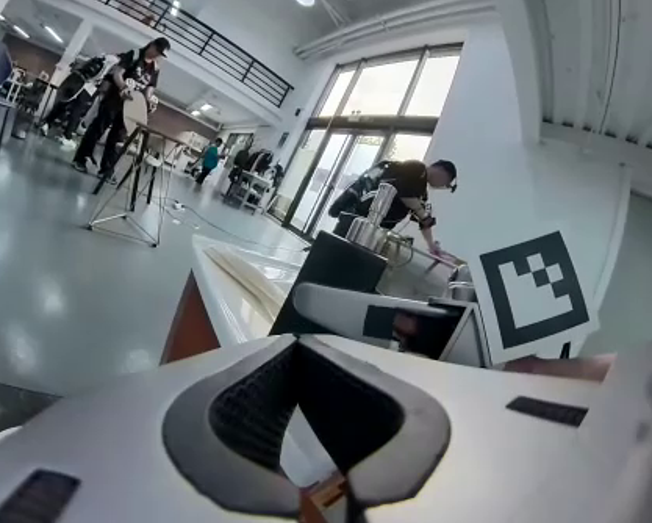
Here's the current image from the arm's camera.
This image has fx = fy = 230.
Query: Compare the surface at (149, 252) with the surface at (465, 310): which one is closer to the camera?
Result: Comparing how far the surface at (149, 252) and the surface at (465, 310) are from the camera, the nearer is the surface at (465, 310).
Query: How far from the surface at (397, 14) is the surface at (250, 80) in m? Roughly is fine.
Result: The vector from the surface at (250, 80) to the surface at (397, 14) has a length of 3.8 m.
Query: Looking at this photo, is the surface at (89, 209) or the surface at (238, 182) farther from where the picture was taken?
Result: Between the surface at (89, 209) and the surface at (238, 182), the one lying at greater depth is the surface at (238, 182).
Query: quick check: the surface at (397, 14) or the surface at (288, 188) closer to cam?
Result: Comparing how far the surface at (397, 14) and the surface at (288, 188) are from the camera, the nearer is the surface at (397, 14).
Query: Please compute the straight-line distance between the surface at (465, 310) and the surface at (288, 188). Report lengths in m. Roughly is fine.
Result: The surface at (288, 188) lies at a distance from the surface at (465, 310) of about 5.3 m.
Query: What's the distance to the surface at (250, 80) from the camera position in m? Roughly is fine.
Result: The distance between the lens and the surface at (250, 80) is 4.7 m.
